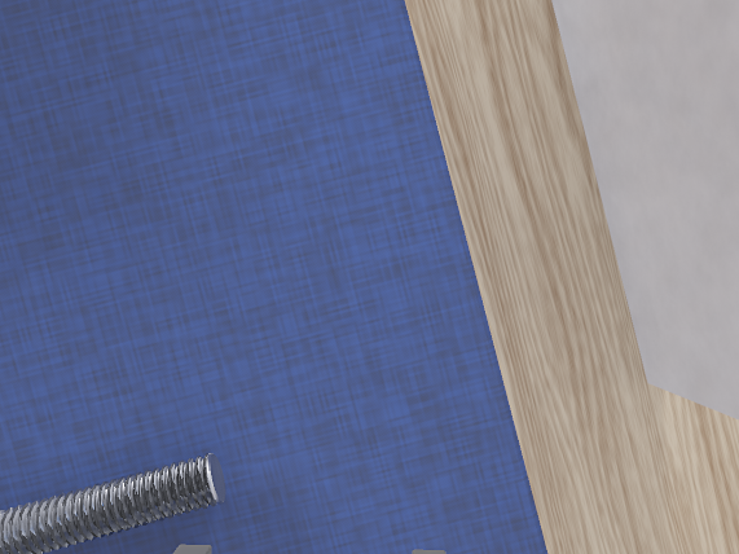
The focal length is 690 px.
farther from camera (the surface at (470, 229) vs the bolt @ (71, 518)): the surface at (470, 229)
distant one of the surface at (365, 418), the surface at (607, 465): the surface at (607, 465)
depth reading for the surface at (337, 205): 8.6 in
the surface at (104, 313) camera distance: 8.5 in
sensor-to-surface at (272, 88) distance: 8.5 in
